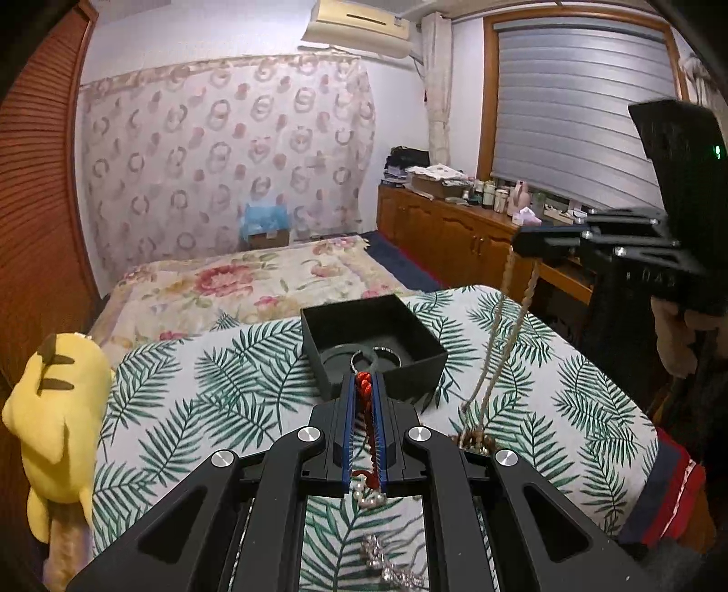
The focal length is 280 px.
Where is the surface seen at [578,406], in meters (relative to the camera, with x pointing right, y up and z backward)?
(0.288, -0.129, -0.277)

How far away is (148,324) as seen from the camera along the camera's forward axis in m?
0.761

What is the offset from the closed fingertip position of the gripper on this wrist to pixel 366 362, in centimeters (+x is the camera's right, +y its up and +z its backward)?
(0.3, -2.8, -19.9)

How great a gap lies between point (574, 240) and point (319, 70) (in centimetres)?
229.7

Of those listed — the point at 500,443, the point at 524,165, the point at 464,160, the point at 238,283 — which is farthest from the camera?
the point at 464,160

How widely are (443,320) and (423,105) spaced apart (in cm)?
244.5

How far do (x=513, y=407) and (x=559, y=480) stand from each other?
10.9 centimetres

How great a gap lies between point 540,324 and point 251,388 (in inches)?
18.80

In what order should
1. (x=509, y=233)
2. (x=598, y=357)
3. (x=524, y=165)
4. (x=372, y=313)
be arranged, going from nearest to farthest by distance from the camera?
(x=372, y=313)
(x=598, y=357)
(x=509, y=233)
(x=524, y=165)

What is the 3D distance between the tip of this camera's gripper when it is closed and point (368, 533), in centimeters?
14.7

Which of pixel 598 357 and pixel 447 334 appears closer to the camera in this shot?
pixel 447 334

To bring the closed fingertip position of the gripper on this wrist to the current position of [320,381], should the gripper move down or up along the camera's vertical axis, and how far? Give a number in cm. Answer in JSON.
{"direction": "down", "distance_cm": 3.9}

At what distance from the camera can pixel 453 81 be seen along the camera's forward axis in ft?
5.366

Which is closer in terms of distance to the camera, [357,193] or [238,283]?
[238,283]

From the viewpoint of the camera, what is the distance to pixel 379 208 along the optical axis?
7.680 feet

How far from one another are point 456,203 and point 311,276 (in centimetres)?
110.5

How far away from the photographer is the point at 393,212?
7.146 ft

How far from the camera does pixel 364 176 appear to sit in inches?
85.18

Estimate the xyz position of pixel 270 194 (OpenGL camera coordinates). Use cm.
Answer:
(-70.4, 87.0, -191.3)

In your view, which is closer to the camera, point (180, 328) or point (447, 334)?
point (447, 334)

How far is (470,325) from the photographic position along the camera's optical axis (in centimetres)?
42.0

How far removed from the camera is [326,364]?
328mm

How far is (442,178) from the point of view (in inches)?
63.98

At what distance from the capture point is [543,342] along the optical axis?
393mm

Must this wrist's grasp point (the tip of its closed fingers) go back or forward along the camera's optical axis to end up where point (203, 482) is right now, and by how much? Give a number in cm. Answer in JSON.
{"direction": "back", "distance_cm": 7.7}

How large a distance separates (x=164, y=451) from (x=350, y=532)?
0.635ft

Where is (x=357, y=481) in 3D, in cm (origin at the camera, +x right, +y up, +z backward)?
(-0.6, -14.7, -20.9)
